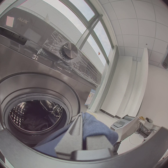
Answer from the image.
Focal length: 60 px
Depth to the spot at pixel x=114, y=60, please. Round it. About 7 feet.
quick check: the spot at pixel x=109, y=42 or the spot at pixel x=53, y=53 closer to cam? The spot at pixel x=53, y=53.
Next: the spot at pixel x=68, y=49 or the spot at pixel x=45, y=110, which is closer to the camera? The spot at pixel x=68, y=49.
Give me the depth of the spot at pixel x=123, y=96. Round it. About 6 feet.
